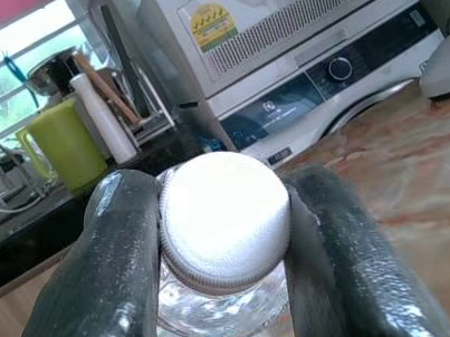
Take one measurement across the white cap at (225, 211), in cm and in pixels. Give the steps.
Physical size ≈ 2.9 cm
Edge pixels: (225, 152), (225, 292)
Apparent size = 292 − 152 = 140 px
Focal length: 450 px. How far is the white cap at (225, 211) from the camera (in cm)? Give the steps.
Depth = focal length × physical size / apparent size = 450 × 2.9 / 140 = 9.3 cm
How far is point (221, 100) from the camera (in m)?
0.939
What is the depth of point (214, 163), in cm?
9.7
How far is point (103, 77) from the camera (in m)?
1.008
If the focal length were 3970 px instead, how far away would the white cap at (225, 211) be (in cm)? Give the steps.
Depth = focal length × physical size / apparent size = 3970 × 2.9 / 140 = 82.2 cm
